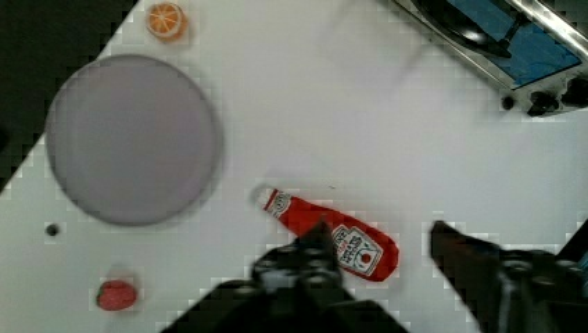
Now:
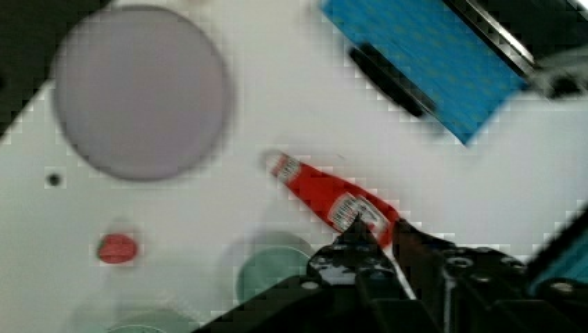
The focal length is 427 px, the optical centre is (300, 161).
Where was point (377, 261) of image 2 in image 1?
on the gripper
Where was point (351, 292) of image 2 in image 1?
on the gripper
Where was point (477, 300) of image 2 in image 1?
on the gripper
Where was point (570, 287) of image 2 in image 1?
on the gripper
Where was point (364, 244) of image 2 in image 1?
on the gripper
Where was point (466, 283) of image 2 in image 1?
on the gripper
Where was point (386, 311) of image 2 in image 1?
on the gripper
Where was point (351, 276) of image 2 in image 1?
on the gripper
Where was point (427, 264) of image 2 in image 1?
on the gripper
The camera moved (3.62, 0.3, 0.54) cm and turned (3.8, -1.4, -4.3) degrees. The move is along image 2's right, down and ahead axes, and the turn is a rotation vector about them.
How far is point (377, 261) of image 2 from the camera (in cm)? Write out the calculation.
Same point in image 1: it moves with the camera, so can't triangulate
Depth ≈ 12.6 cm
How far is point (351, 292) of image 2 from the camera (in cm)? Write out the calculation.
Same point in image 1: it moves with the camera, so can't triangulate
Depth ≈ 10.6 cm
